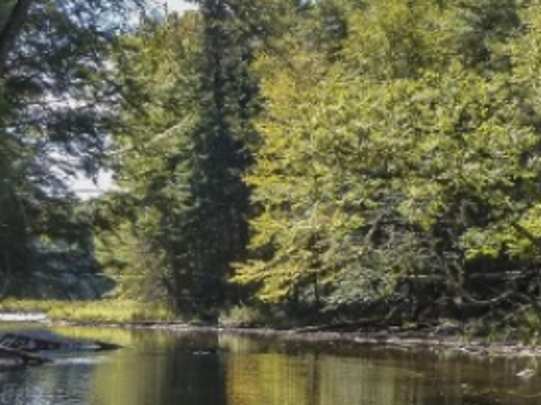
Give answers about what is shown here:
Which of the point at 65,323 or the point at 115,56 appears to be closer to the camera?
the point at 115,56

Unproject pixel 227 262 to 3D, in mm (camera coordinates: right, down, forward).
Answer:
(-1836, 2538, 57316)

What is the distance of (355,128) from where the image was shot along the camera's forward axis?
40582 millimetres

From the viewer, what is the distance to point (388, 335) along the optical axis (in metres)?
42.7

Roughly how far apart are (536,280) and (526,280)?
2.90 meters

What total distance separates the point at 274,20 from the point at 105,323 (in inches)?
1479

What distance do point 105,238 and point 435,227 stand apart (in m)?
14.6

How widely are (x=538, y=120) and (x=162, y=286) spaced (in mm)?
23021

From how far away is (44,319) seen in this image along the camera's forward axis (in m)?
55.0

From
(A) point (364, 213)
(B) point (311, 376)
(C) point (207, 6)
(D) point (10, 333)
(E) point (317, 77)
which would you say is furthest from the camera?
(E) point (317, 77)

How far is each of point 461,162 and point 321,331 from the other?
477 inches

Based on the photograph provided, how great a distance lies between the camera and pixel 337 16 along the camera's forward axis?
61869 mm

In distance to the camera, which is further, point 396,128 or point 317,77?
point 317,77

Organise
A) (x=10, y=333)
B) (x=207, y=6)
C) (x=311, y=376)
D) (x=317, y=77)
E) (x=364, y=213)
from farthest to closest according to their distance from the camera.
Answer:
(x=317, y=77)
(x=364, y=213)
(x=10, y=333)
(x=311, y=376)
(x=207, y=6)

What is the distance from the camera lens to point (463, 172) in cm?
3621

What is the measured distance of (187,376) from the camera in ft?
84.3

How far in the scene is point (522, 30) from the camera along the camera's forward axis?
46773 millimetres

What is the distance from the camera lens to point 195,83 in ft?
187

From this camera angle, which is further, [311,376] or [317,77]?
[317,77]

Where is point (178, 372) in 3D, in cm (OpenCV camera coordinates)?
(-182, 334, 2665)

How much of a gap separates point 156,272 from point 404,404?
38.7 meters

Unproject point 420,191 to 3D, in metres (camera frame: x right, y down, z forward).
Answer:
(4.14, -0.30, 37.54)

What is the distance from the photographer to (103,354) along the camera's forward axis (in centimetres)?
3219
